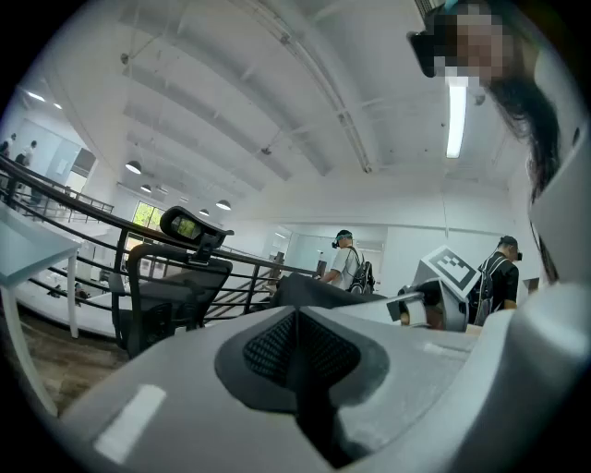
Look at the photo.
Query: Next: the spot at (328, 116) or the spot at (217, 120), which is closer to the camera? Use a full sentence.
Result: Between the spot at (328, 116) and the spot at (217, 120), the one that comes first in depth is the spot at (328, 116).
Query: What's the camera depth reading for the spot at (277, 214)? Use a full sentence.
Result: In camera coordinates, the spot at (277, 214) has a depth of 4.25 m.
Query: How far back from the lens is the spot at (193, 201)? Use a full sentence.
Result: By my estimate, the spot at (193, 201) is 5.55 m from the camera.
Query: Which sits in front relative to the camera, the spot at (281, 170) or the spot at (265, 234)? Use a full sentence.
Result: Looking at the spot at (281, 170) and the spot at (265, 234), what sits nearer the lens is the spot at (281, 170).
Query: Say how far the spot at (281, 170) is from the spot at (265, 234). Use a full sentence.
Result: Measured point to point, the spot at (281, 170) and the spot at (265, 234) are 2.12 m apart.
